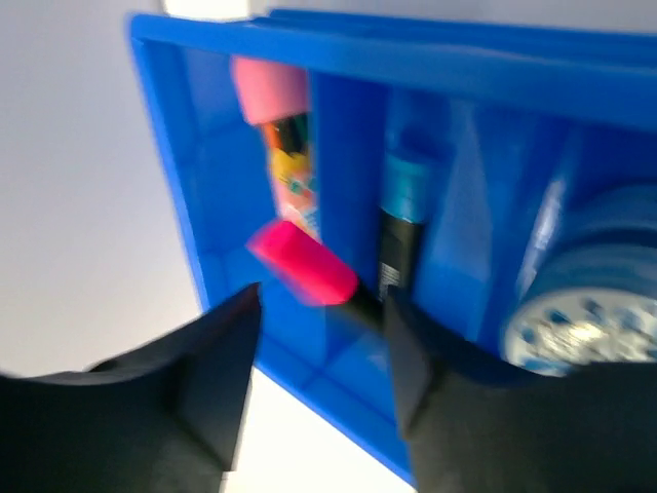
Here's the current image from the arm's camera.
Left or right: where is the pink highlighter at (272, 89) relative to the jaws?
left
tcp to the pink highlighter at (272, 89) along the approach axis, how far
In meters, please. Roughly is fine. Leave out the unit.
0.10
